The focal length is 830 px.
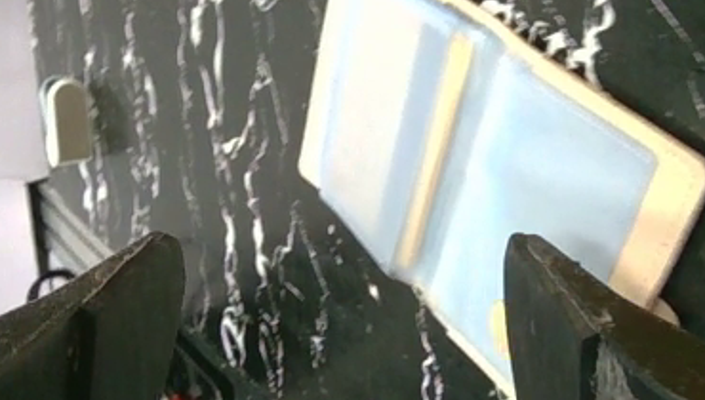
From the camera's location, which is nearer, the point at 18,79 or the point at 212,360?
the point at 212,360

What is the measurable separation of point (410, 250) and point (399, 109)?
0.048m

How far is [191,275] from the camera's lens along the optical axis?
0.494 metres

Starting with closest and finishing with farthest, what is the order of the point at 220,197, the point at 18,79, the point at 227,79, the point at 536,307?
the point at 536,307
the point at 227,79
the point at 220,197
the point at 18,79

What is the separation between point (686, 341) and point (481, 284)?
167 millimetres

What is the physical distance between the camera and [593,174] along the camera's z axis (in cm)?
21.5

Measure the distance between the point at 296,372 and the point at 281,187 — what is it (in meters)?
0.091

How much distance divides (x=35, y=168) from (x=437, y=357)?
0.600 m

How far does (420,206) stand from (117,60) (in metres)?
0.328

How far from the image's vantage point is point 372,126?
0.939ft

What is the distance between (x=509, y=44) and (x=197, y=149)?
25.4 centimetres

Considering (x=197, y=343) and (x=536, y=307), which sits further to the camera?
(x=197, y=343)

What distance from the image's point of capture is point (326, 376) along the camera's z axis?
375mm

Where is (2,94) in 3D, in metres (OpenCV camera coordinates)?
(-0.317, -0.097, 0.754)

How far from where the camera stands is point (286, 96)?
0.356 m

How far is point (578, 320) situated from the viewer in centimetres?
9.9

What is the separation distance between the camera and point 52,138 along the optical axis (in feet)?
1.987

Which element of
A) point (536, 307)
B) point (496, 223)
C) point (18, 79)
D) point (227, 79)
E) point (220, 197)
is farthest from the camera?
point (18, 79)

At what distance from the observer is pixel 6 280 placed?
2.676ft

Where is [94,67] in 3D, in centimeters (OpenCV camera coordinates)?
(-18.1, -9.3, 58.1)

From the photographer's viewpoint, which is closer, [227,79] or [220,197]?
[227,79]

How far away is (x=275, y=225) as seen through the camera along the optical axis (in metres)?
0.390

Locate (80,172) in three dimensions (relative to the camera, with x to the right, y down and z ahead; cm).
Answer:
(-21.3, -2.2, 65.7)
